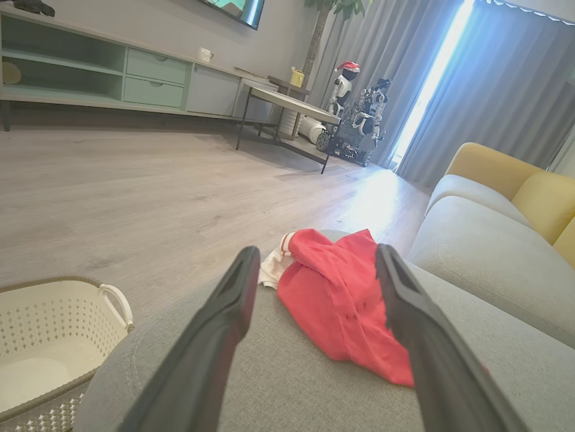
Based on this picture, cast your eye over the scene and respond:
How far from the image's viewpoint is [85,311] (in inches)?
23.08

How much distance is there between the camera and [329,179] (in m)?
2.384

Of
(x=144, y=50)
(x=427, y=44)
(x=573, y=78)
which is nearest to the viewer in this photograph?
(x=144, y=50)

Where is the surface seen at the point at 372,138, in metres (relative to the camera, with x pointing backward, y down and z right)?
(-3.411, -0.909, 1.000)

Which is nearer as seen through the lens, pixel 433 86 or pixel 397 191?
pixel 397 191

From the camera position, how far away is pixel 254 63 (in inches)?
114.87

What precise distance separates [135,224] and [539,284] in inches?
48.80

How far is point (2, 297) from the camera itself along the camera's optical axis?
52.9cm

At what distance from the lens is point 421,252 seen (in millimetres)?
828

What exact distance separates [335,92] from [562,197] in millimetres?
2719

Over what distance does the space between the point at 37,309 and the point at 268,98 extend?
6.231 ft

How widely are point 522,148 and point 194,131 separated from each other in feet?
11.172

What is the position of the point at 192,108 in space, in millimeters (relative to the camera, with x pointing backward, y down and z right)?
(-2178, -766, -670)

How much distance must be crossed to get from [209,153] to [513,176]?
2.545 metres

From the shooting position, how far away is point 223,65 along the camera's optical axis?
2.626 meters

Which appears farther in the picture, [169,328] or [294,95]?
[294,95]

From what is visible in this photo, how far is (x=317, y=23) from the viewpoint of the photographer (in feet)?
10.671

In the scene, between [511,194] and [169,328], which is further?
[511,194]

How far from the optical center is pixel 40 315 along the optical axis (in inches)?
22.66

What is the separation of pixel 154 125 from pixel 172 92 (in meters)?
0.351

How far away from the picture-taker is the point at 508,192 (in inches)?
95.35

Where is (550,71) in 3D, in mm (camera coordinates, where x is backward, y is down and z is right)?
(-2785, -1527, 2753)

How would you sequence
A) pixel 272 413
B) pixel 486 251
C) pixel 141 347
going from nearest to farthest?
pixel 272 413 < pixel 141 347 < pixel 486 251
